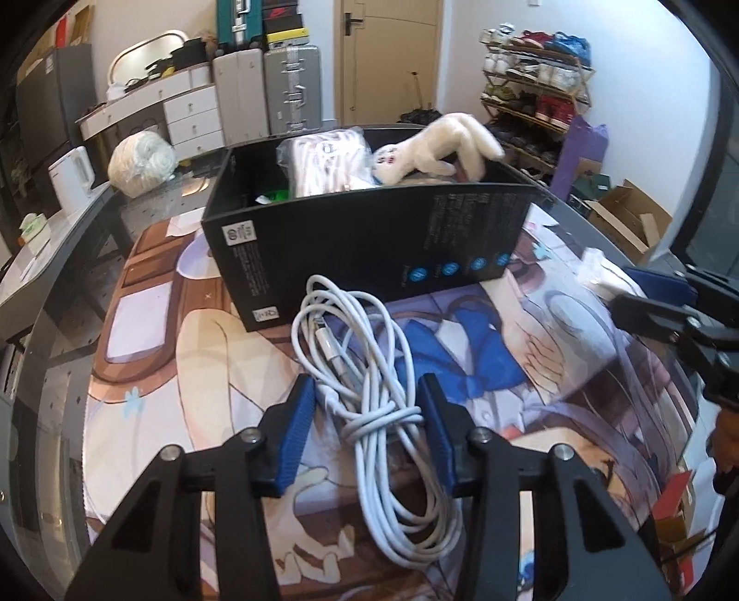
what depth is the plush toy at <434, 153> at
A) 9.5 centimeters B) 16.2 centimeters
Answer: B
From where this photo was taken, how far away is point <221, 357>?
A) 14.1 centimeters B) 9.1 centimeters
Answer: A
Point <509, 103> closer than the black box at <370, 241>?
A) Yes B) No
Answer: B
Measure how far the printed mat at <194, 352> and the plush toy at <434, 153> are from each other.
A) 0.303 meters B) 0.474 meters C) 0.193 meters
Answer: C
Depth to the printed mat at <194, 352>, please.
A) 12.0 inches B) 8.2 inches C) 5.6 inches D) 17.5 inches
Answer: C
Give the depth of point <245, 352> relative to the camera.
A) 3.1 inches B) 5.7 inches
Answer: B
